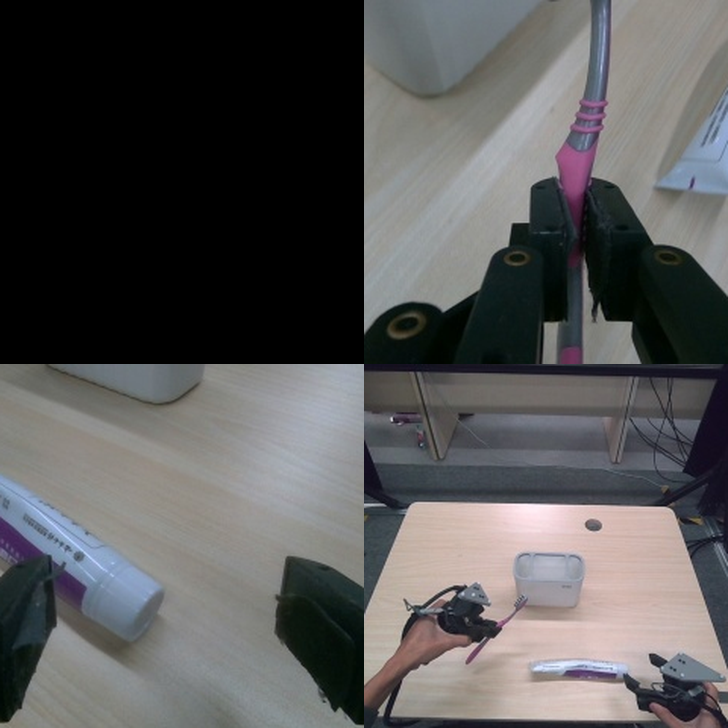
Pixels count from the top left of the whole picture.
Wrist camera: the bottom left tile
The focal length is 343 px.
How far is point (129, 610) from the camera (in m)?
0.132
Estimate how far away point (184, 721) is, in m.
0.132
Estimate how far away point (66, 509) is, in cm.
20.1
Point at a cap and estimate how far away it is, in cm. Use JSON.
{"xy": [133, 604], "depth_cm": 13.2}
